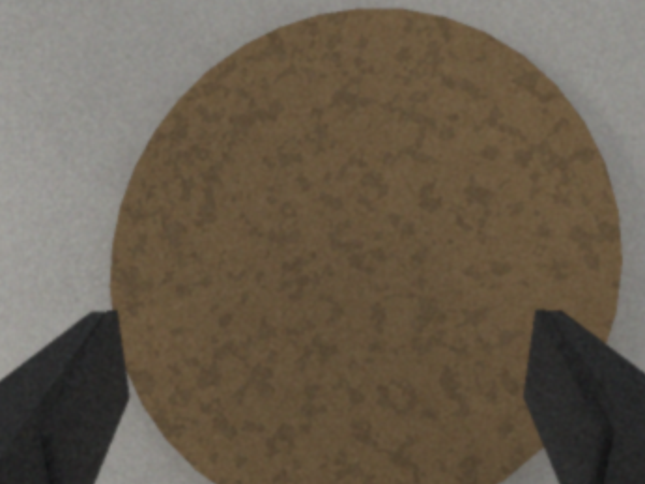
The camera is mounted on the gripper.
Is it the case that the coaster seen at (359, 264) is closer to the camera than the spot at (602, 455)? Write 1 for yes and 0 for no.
0
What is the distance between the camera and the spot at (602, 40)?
14 cm
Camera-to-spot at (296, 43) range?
15 cm
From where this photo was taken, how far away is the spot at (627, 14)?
14 cm
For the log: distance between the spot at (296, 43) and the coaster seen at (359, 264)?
5 cm
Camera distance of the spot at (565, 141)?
13 cm
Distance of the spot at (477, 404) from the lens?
13 cm
